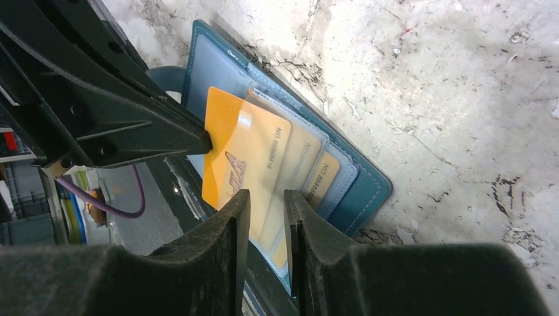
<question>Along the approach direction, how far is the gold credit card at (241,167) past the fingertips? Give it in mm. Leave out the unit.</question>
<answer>25</answer>
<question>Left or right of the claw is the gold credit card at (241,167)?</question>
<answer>left</answer>
